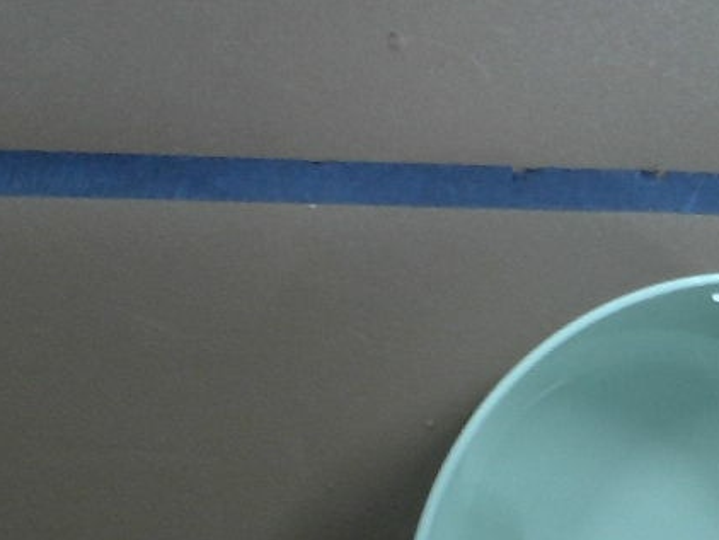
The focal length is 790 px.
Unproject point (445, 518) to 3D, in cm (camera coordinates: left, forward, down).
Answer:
(-1.8, 16.5, 5.1)

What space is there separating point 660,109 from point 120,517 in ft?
0.484

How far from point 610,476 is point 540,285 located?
0.044 metres

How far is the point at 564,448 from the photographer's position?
0.168m

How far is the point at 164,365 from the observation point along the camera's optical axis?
0.558 ft

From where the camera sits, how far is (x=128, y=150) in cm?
17.1

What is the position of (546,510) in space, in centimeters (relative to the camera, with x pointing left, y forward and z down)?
(-4.0, 16.8, 5.1)

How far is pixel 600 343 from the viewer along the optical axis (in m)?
0.166

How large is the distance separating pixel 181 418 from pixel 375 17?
96 mm

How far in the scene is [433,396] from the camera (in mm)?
173

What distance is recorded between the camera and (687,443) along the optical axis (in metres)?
0.171

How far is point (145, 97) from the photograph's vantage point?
0.562 ft

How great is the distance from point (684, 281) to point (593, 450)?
0.041m

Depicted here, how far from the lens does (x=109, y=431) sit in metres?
0.169

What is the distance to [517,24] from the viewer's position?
17.6 centimetres

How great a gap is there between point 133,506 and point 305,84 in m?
0.096

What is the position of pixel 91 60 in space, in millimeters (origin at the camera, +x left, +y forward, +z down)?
(57, 171, -45)

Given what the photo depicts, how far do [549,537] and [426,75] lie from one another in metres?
0.103
